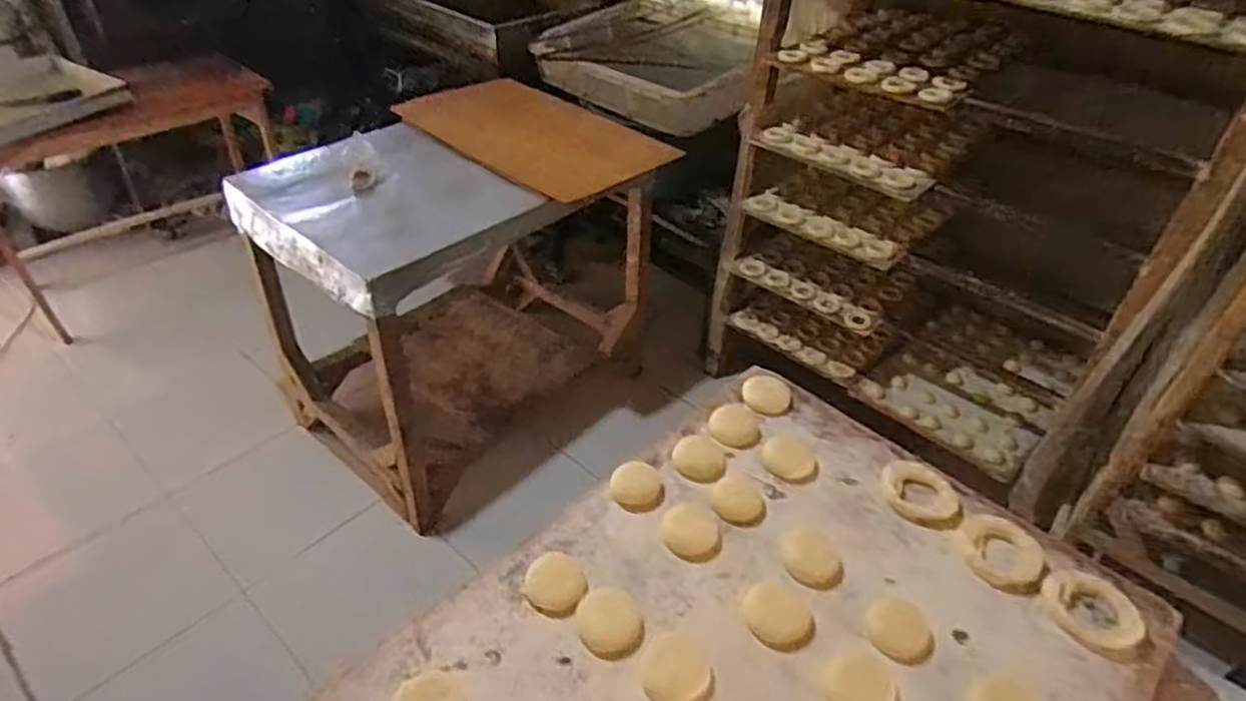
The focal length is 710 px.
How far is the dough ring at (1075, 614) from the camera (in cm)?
56.2
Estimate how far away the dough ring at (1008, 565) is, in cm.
61.0
